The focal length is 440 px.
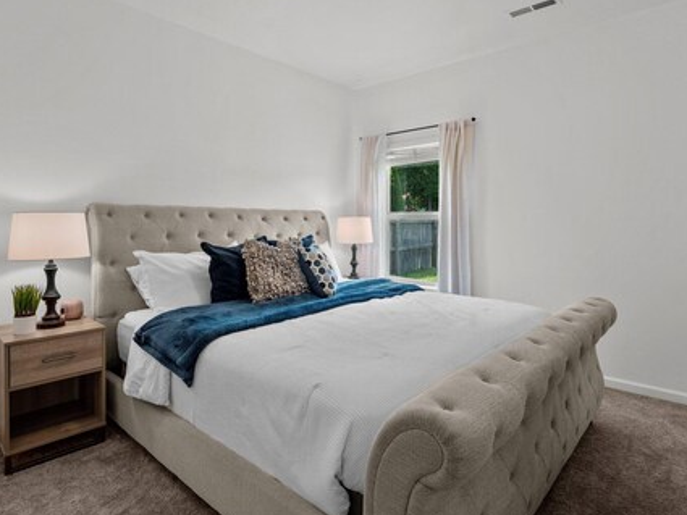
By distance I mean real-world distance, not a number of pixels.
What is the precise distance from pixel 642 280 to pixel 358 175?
2671mm

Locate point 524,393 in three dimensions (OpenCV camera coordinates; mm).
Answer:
(514, 381, 1310)

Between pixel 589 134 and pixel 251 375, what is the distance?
9.74 ft

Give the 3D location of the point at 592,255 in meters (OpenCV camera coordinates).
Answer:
(1.80, -0.03, 3.27)

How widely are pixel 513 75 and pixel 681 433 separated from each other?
8.82 feet

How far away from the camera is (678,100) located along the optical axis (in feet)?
9.44

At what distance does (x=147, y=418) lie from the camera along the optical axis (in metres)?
2.17

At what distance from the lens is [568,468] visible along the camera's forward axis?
2226 millimetres

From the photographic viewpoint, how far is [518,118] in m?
3.54

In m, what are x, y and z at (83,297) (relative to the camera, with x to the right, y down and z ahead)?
(-1.63, 0.25, 2.72)

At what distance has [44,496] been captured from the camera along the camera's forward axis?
195 cm

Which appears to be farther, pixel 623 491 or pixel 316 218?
pixel 316 218

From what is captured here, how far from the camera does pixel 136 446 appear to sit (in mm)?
2364

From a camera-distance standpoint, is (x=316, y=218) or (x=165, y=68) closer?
(x=165, y=68)

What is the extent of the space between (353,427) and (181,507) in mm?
1076

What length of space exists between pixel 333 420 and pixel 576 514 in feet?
4.10

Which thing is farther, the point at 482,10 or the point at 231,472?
the point at 482,10

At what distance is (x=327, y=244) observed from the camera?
13.3 ft

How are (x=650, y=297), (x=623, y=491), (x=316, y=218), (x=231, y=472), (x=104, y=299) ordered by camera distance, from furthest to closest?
(x=316, y=218), (x=650, y=297), (x=104, y=299), (x=623, y=491), (x=231, y=472)

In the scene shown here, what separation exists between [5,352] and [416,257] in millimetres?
3377

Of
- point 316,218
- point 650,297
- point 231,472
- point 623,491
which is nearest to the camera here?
point 231,472

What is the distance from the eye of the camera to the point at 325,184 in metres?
4.43

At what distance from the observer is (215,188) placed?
11.3 ft
